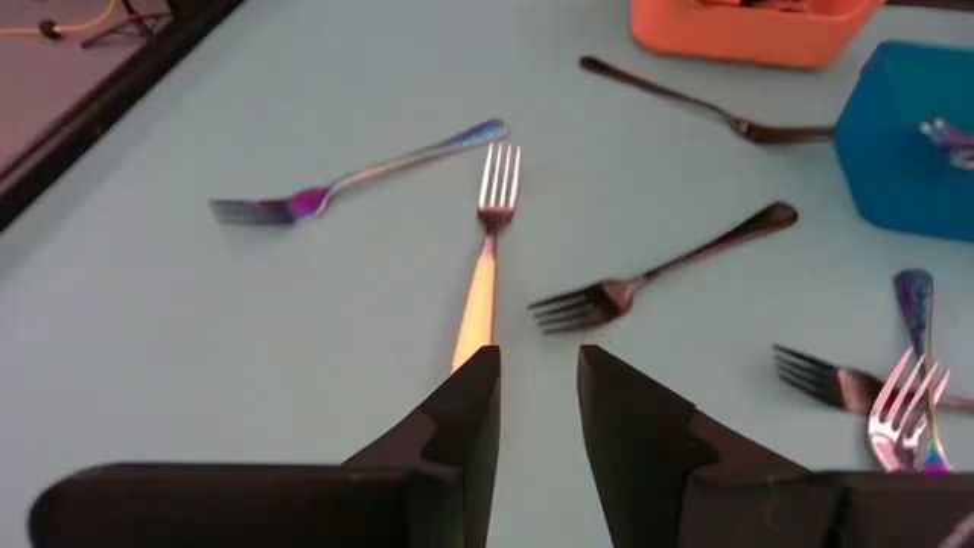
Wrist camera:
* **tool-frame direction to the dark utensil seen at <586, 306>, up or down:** down
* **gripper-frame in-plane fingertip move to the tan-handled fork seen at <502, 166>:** 0 centimetres to the left, 1 centimetre up
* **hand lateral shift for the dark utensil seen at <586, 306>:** 4 centimetres to the right
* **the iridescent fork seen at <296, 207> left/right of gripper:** left
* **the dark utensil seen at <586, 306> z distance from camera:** 28 centimetres
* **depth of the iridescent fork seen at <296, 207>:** 31 centimetres
